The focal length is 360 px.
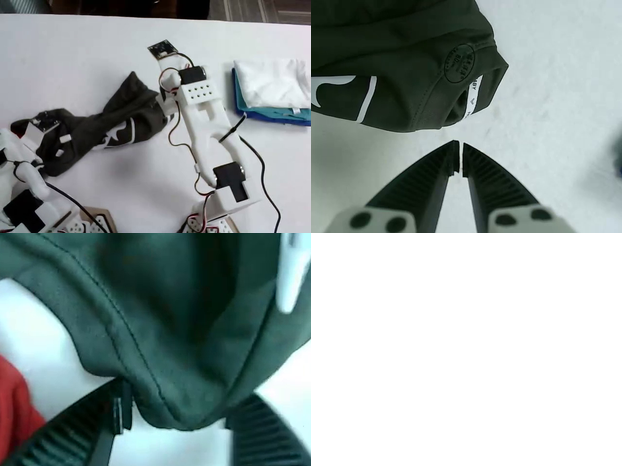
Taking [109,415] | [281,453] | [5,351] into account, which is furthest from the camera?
[5,351]

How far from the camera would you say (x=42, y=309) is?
0.13 meters

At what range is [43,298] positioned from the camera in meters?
0.13

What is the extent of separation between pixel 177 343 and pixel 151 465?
0.213 ft

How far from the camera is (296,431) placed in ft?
0.50

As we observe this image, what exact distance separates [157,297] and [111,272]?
1.8 centimetres

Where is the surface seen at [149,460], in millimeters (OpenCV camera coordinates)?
(-3, 49, 160)

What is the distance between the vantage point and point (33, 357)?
5.49 inches

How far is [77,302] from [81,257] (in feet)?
0.05

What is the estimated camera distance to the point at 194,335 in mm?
123

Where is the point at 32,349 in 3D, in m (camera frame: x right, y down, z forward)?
(-0.047, 0.000, 0.138)

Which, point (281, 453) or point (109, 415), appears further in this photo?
point (109, 415)

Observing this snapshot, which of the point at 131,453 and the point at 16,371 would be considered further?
the point at 131,453

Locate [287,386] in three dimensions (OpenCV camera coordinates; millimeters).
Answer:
(51, 14, 143)

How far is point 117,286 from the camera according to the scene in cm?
12.3

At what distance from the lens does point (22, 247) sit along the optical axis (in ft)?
0.38

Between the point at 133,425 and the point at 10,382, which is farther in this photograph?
the point at 133,425

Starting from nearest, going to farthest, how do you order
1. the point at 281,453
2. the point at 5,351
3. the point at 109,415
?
the point at 281,453 → the point at 109,415 → the point at 5,351

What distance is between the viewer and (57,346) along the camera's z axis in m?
0.14

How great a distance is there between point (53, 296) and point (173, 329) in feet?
0.14

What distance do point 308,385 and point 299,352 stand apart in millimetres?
15

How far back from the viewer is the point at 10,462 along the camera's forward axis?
0.293 feet

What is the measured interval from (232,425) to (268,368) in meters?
0.02
